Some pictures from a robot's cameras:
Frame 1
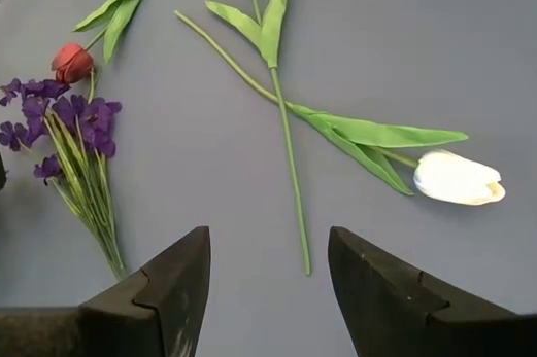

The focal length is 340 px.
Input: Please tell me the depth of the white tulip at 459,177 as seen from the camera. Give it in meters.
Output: approximately 0.190m
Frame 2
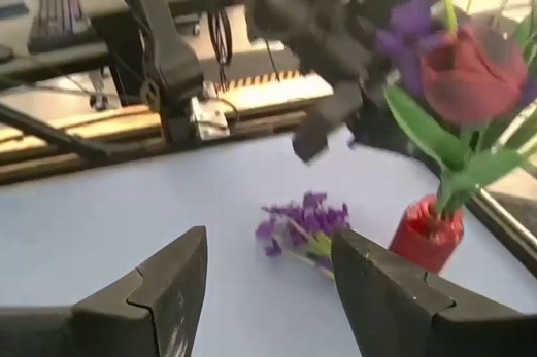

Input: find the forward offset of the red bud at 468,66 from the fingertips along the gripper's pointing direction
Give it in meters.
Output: approximately 0.096m
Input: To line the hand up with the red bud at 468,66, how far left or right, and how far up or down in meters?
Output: right by 0.114m / up by 0.053m
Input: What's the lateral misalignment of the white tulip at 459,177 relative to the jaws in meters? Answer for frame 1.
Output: right by 0.115m
